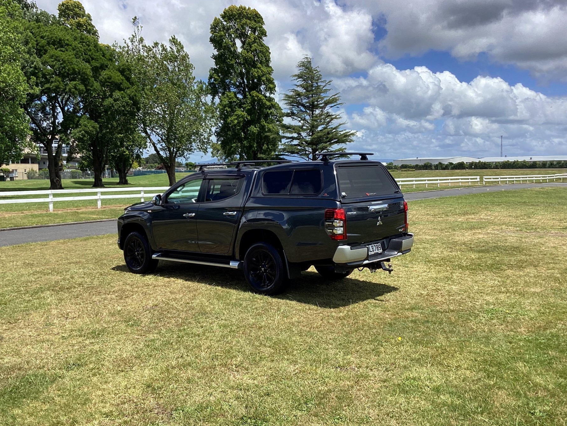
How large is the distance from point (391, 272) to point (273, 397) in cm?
539

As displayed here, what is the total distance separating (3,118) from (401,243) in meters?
28.0

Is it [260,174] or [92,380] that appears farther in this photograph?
[260,174]

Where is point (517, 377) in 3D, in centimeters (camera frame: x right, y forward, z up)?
(204, 422, -143)

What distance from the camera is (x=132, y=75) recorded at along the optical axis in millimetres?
43853

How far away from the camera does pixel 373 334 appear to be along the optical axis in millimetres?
5361

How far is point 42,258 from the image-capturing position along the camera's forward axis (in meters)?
10.2

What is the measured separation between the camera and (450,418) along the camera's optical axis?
11.7 ft

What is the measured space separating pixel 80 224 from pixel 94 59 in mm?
29138

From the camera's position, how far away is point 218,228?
7668 mm

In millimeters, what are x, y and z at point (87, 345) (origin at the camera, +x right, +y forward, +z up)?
(-2105, 5056, -1420)

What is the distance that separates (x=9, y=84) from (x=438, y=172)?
223 ft

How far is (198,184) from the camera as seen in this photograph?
812 cm

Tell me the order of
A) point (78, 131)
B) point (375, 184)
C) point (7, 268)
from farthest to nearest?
point (78, 131) > point (7, 268) > point (375, 184)

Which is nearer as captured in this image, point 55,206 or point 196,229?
point 196,229

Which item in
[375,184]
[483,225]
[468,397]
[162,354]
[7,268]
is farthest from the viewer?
[483,225]

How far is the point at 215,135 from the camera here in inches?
1715

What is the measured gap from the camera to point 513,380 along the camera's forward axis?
13.6 feet

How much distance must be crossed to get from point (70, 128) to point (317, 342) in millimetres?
39876

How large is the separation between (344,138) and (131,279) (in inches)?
1994

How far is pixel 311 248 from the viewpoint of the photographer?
6.58 meters

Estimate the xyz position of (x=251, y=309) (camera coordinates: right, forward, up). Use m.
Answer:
(-0.43, 6.35, -1.29)

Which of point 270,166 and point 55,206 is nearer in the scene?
point 270,166
